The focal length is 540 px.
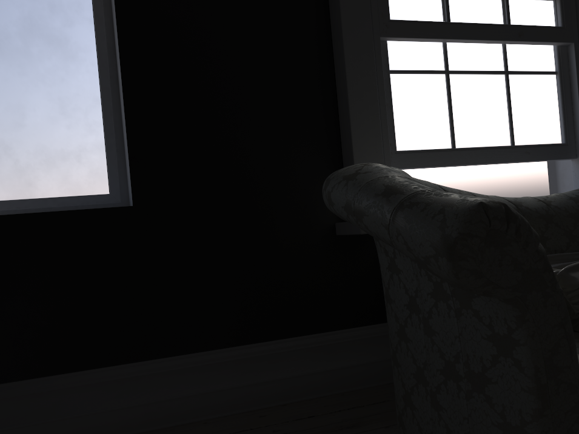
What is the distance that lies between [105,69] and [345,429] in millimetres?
2180

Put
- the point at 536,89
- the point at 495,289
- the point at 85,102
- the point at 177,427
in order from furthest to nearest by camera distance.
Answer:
the point at 536,89 > the point at 85,102 > the point at 177,427 > the point at 495,289

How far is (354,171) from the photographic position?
1861 millimetres

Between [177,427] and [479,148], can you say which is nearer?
[177,427]

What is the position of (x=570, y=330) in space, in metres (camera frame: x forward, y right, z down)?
(1.33, 0.69, 0.28)

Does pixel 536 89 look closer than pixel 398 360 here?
No

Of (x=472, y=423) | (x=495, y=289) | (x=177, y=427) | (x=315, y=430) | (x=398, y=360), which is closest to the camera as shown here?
(x=495, y=289)

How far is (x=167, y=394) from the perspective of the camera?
2590 millimetres

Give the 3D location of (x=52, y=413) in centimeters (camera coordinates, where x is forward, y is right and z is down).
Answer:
(242, -108, 90)

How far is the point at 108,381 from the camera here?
251cm

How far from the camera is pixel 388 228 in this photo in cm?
147

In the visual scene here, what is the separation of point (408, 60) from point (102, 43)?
5.55ft

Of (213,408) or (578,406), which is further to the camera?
(213,408)

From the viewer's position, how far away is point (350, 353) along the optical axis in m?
2.92

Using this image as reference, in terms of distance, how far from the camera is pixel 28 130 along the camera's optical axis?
2776 mm

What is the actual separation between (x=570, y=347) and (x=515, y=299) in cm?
19

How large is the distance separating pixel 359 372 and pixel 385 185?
1624mm

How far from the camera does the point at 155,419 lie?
255 centimetres

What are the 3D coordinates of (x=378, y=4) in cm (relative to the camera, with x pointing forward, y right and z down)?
(297, 49, -116)

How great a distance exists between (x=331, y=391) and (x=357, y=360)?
8.6 inches

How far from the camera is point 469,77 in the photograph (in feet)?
10.6

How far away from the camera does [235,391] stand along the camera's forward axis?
2687mm

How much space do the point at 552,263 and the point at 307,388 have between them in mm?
1340
